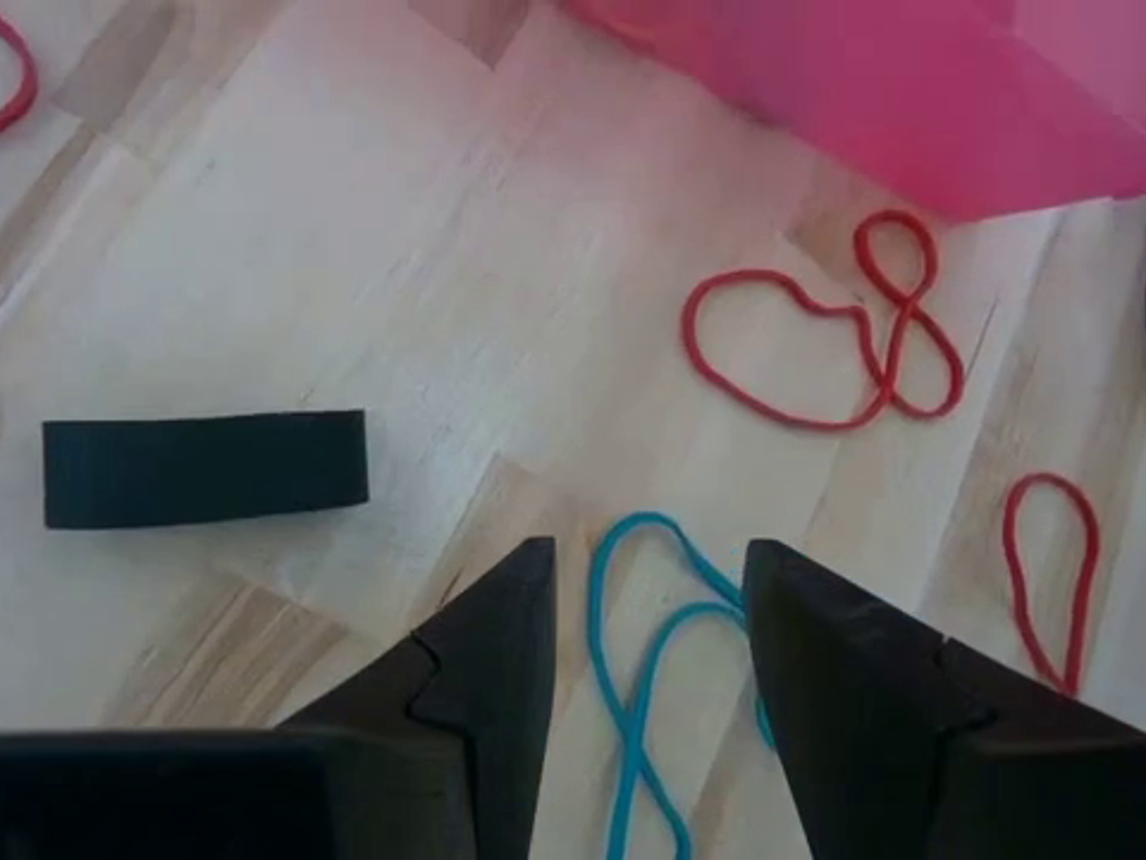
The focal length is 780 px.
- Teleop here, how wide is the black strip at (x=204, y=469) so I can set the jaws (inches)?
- About 0.7 inches.
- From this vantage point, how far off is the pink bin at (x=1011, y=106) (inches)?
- About 7.0 inches.
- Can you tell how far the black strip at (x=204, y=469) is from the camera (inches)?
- About 5.4 inches.
